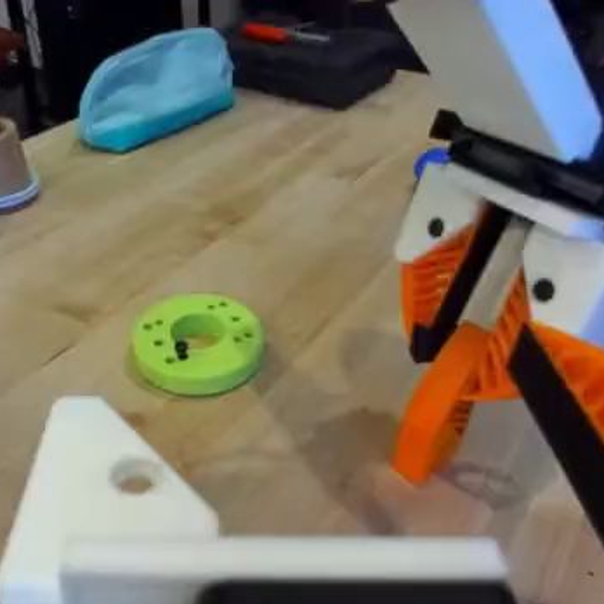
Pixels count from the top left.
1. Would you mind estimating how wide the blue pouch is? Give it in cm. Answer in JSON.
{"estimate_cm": 9.9}
